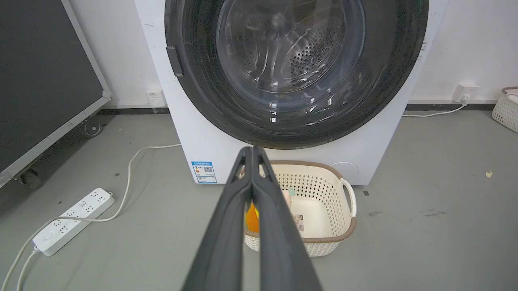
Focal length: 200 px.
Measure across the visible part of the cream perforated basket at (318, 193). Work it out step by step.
True size ≈ 24.0 cm
Edges: (305, 162), (339, 243)
Size in pixels = √((339 − 305)² + (243 − 162)²) = 88 px
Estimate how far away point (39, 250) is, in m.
0.584
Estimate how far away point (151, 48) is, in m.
0.432
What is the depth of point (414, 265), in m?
0.501
